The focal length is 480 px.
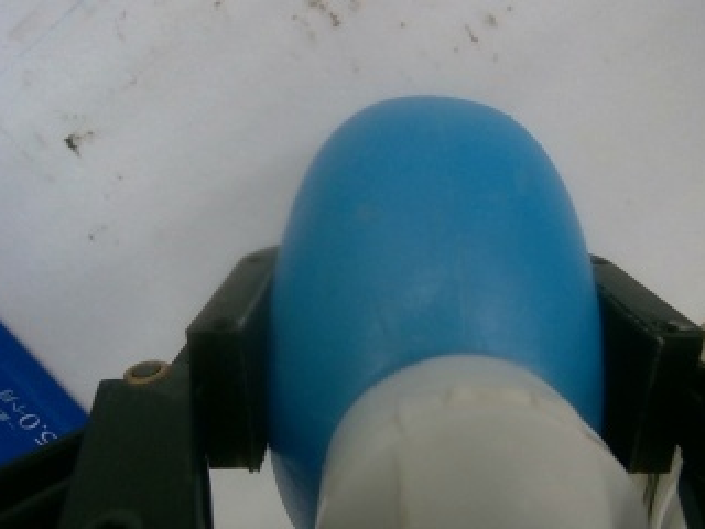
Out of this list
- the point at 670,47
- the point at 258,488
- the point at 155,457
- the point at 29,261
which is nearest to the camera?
the point at 155,457

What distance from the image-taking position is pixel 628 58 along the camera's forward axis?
8.29 inches

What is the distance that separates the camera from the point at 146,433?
0.062 meters

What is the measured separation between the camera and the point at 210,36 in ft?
0.692

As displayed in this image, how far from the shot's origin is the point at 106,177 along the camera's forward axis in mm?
223

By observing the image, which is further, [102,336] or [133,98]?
[102,336]

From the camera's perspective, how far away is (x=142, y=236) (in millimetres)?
228

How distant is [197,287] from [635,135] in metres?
0.219

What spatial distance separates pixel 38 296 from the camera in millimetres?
234

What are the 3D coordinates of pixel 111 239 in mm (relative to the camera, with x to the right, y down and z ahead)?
(-112, -12, 228)

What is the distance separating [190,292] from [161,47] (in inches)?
4.34

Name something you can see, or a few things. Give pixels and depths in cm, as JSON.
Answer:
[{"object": "white paper sheet", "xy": [126, 109], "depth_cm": 21.7}]

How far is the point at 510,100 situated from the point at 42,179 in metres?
0.216

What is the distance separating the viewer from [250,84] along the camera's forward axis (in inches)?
8.46

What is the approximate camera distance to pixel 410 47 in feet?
0.692

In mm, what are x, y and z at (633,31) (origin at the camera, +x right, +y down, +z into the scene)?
(127, -105, 208)

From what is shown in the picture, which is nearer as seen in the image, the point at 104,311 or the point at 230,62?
the point at 230,62

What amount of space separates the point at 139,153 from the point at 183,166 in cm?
2.0
